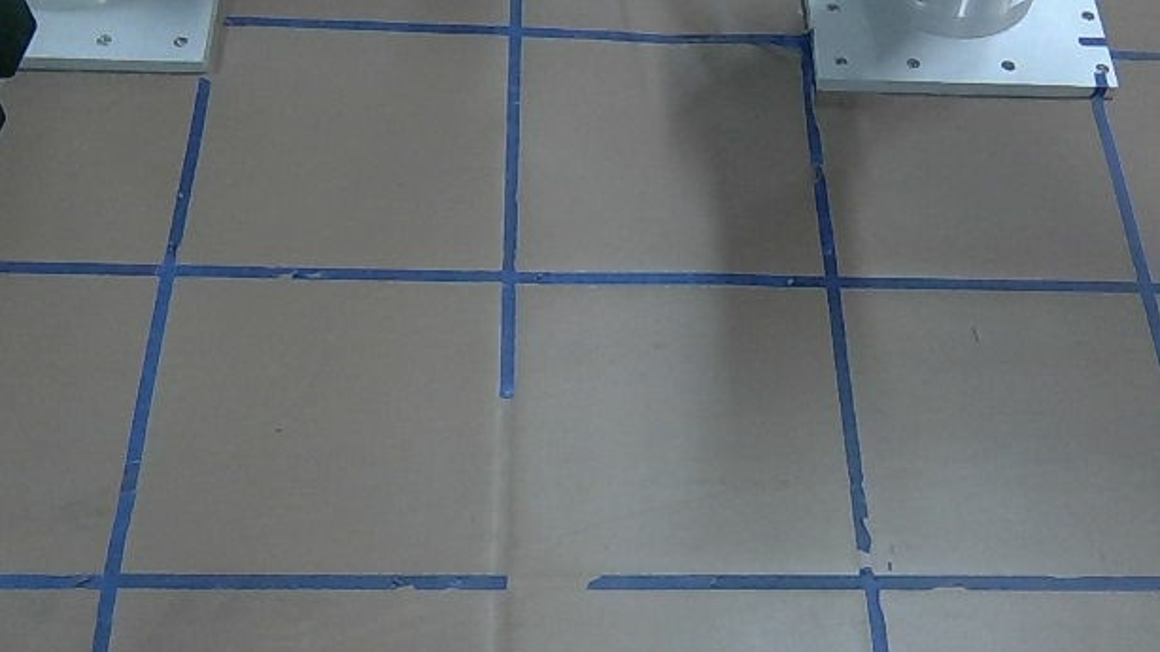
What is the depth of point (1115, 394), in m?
0.94
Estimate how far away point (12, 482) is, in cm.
86.9
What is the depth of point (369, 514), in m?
0.87
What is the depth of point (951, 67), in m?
1.08
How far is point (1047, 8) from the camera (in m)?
1.11
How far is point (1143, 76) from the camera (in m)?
1.10
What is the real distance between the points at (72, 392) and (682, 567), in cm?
43.5
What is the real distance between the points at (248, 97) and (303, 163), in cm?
7.8
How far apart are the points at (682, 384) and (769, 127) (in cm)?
25.0
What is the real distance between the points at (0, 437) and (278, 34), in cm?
40.2
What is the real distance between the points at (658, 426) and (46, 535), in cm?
40.9
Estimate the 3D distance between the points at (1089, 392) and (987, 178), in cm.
19.9
